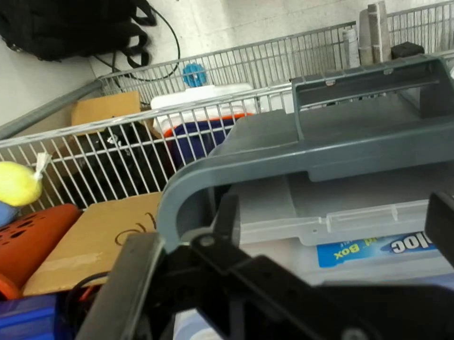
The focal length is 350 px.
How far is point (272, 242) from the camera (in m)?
0.33
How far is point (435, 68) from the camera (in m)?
0.31
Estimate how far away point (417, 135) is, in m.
0.26
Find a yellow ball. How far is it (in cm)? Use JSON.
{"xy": [12, 185], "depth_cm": 55.8}
